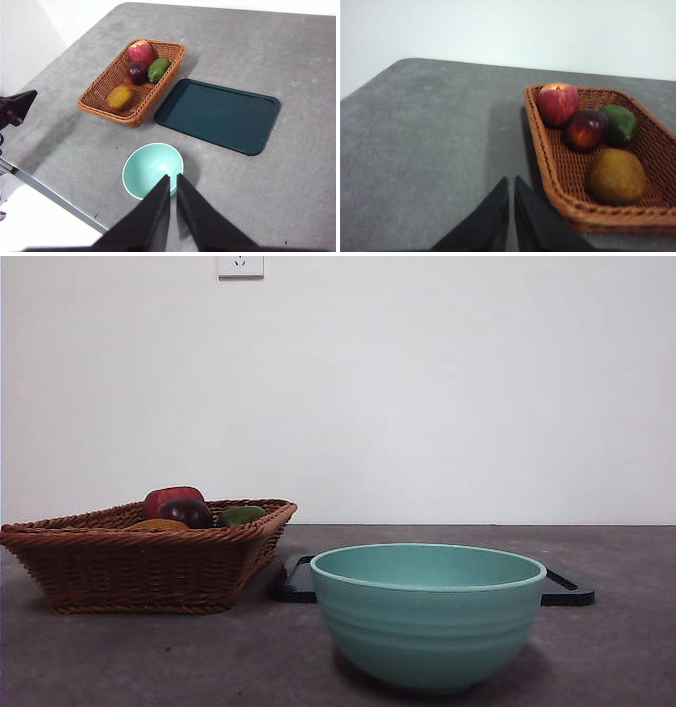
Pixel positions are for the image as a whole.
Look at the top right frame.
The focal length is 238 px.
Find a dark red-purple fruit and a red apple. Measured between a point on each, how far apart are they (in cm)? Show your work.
Dark red-purple fruit: at (586, 129), depth ≈ 32.8 cm
Red apple: at (558, 102), depth ≈ 37.1 cm
Offset across the image ≈ 5.1 cm
Depth offset = 37.1 − 32.8 = 4.3 cm
Straight-line distance = √(offset across the image² + depth offset²) = √(5.1² + 4.3²) = 6.7 cm
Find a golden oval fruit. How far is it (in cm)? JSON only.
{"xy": [618, 176], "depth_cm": 25.3}
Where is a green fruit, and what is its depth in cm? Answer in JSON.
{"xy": [619, 123], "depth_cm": 35.1}
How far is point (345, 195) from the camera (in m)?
0.260
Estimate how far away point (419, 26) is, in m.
0.653
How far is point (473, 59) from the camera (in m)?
0.709
